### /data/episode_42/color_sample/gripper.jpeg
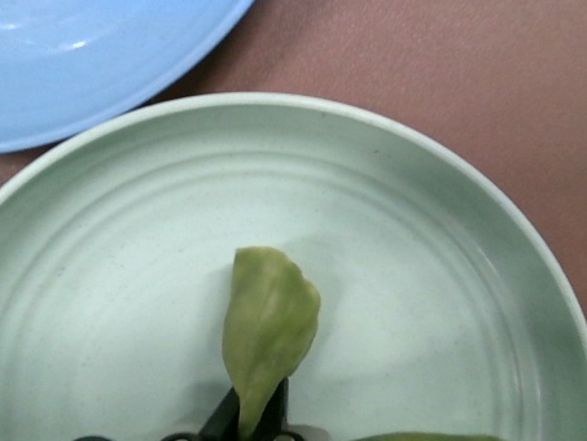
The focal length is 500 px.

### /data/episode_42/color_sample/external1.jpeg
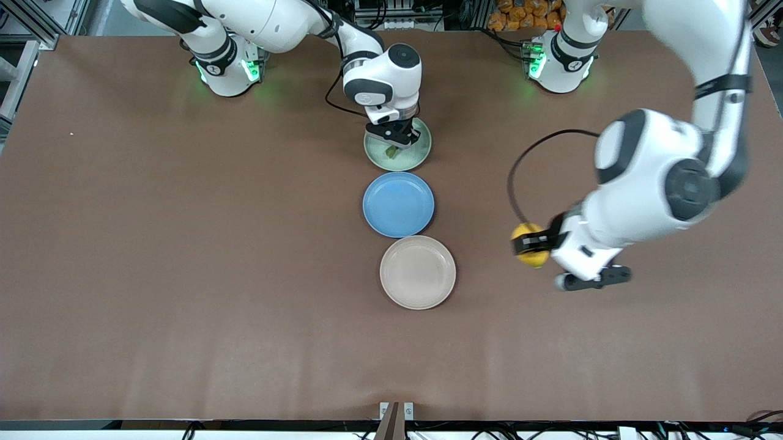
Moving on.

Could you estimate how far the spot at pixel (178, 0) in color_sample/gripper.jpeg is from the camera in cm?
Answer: Somewhere near 14.4 cm.
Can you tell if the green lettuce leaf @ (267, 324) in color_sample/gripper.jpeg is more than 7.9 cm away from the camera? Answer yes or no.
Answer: Yes.
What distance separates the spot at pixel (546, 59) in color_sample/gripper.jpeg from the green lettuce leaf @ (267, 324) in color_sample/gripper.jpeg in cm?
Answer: Around 12.1 cm.
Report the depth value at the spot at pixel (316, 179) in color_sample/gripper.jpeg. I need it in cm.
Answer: It's about 15.0 cm away.
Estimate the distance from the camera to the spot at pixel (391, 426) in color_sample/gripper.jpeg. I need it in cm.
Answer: It's roughly 15.9 cm from the lens.
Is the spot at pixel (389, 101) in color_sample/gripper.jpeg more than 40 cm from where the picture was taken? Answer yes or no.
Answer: No.
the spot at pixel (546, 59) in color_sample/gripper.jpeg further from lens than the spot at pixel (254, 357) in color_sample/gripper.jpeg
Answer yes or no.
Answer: Yes.
